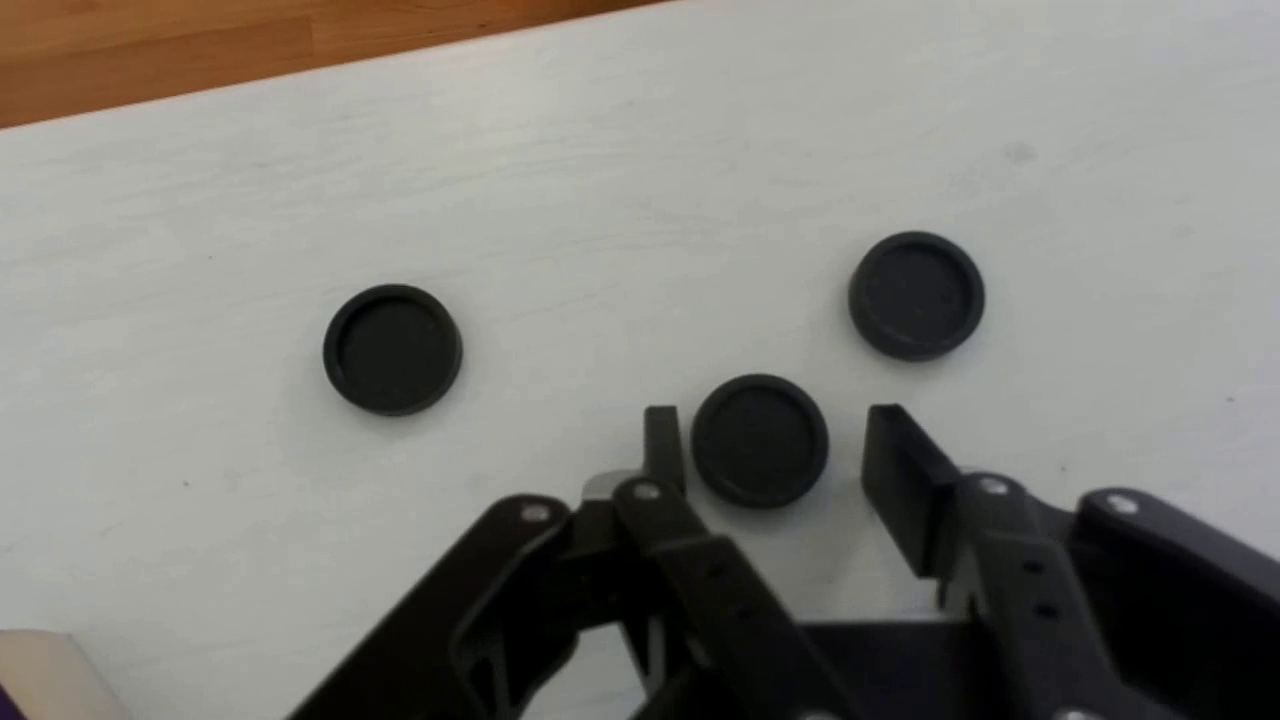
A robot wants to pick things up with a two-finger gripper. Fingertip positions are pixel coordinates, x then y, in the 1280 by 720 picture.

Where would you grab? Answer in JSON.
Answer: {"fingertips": [[679, 360], [839, 528]]}

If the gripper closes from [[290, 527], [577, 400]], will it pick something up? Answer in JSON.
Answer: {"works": false, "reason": "misses"}

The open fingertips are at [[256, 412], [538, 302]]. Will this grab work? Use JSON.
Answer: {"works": true}

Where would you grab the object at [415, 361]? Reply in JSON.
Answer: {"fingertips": [[328, 443], [464, 265]]}

